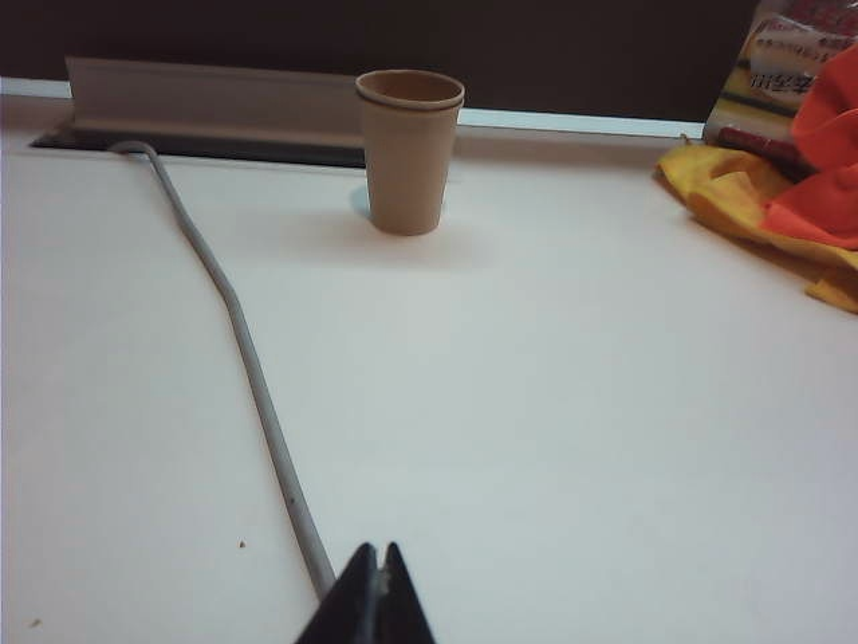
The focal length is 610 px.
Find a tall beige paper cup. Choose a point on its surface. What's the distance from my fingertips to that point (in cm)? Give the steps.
Where the fingertips would meet: pixel (379, 557), depth ≈ 9.6 cm
Tall beige paper cup: pixel (409, 150), depth ≈ 41.4 cm
Forward = object depth − fingertip depth = 41.4 − 9.6 = 31.8 cm
Right of the fingertips ≈ -0.9 cm
Down from the fingertips ≈ -15.2 cm
Distance = √(forward² + right² + down²) = √(31.8² + (-0.9)² + (-15.2)²) = 35.3 cm
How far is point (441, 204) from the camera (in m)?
0.507
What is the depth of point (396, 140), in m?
0.410
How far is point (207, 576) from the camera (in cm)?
22.7
